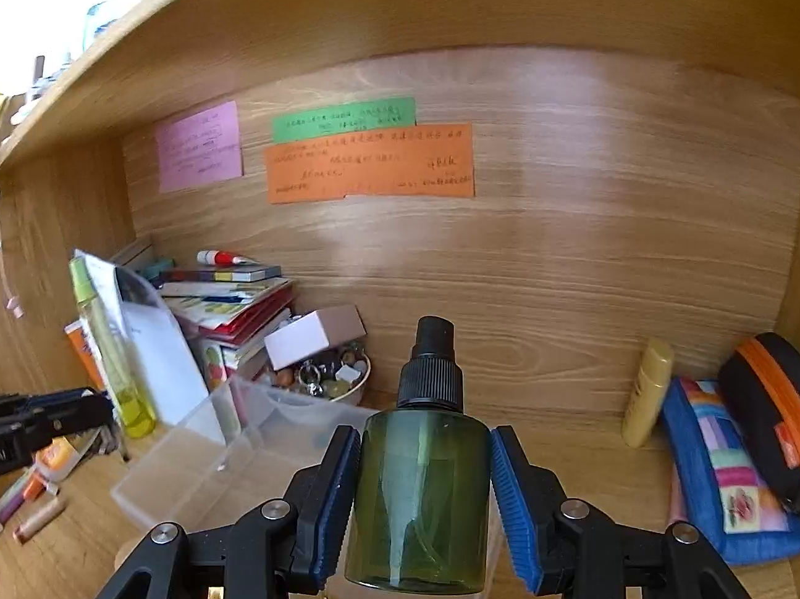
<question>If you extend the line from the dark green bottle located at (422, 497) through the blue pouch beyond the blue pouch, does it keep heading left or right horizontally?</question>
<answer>Right</answer>
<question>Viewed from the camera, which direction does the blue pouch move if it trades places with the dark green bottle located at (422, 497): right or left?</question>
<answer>Left</answer>
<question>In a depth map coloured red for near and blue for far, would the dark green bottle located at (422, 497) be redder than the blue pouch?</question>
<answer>Yes</answer>
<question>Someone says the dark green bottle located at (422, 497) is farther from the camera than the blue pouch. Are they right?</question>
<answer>No</answer>
